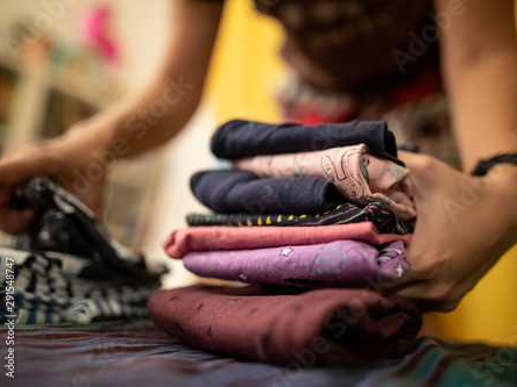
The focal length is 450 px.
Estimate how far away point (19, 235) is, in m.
0.466
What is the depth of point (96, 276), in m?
0.446
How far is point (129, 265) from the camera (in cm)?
46.7
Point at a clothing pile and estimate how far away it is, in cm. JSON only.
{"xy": [296, 248], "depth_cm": 32.6}
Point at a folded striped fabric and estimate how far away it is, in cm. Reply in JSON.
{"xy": [310, 220], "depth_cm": 33.8}
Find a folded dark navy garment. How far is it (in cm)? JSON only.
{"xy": [299, 138], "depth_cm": 36.8}
